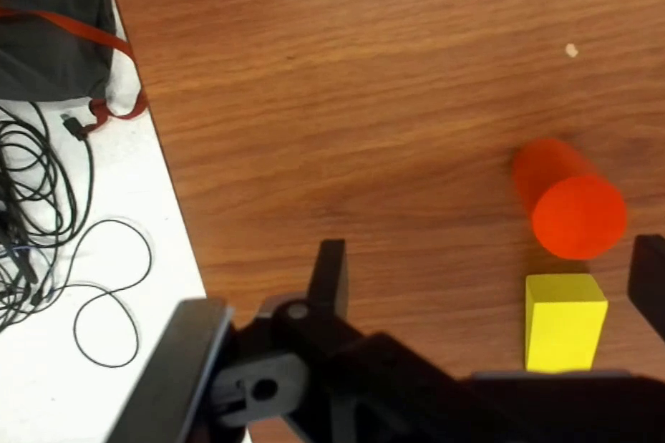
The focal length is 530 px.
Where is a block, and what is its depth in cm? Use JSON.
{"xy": [565, 300], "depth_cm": 22.3}
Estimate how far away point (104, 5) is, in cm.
92.6
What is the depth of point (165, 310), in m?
1.12
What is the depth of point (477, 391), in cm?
8.6
